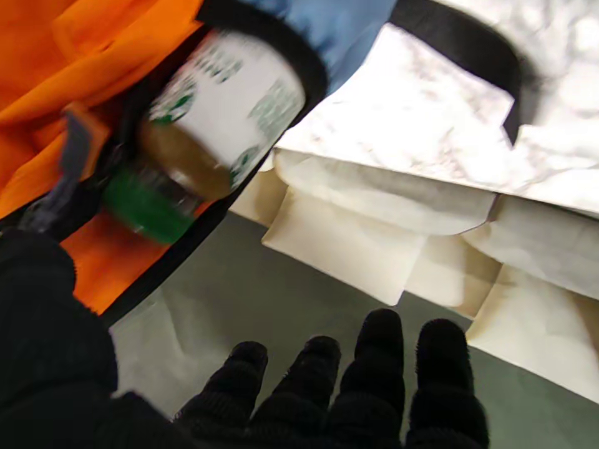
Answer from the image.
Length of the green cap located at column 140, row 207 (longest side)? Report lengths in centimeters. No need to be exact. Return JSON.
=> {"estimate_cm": 4}
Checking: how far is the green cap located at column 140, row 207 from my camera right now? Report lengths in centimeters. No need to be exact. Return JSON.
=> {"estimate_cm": 14}
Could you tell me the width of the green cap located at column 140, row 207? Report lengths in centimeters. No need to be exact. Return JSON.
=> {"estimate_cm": 2}
